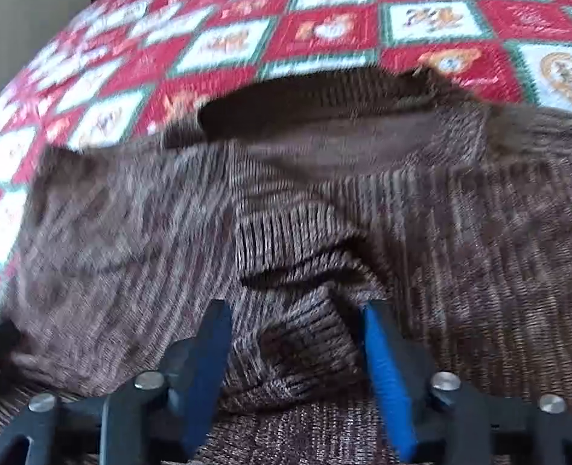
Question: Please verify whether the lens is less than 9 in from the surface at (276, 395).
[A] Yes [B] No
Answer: A

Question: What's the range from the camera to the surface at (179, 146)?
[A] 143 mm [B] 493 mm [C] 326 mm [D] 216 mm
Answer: D

